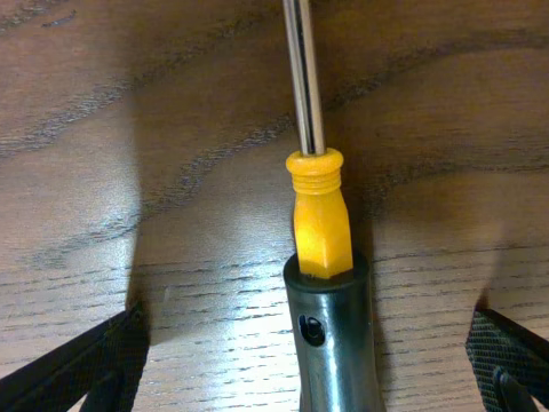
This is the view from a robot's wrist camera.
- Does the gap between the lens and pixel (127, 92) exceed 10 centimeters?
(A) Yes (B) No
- (B)
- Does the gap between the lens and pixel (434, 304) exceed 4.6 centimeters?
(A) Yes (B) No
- (A)
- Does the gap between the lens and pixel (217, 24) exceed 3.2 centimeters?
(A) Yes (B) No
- (A)
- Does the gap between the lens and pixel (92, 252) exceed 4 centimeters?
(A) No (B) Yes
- (B)
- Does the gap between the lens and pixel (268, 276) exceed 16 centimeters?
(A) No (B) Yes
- (A)
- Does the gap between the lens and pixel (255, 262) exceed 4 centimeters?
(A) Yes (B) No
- (A)
